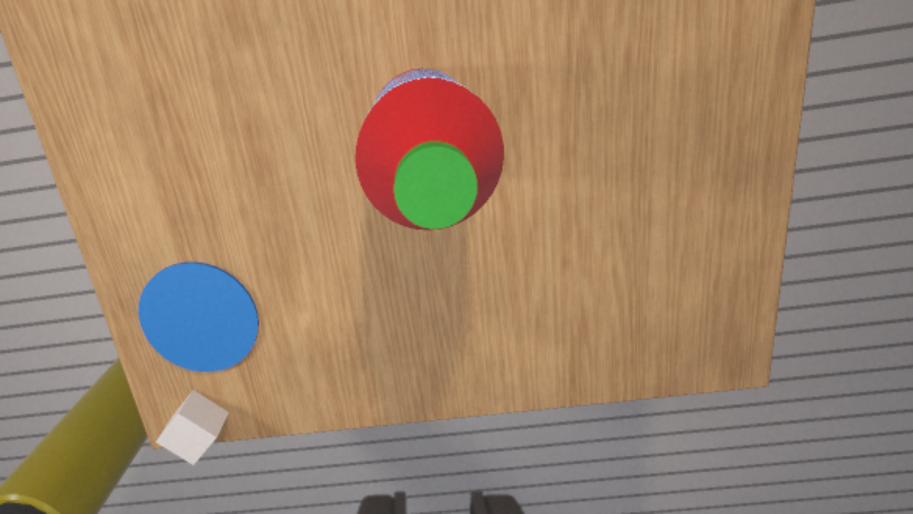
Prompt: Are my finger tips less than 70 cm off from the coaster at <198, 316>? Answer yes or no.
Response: yes

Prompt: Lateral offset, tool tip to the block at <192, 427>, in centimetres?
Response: left by 16.0

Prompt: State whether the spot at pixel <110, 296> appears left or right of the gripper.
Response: left

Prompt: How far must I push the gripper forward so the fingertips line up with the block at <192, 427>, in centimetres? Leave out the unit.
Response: 29.6

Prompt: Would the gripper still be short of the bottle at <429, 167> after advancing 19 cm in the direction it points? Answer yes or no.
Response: no

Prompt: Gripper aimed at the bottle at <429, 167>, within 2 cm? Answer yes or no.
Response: no

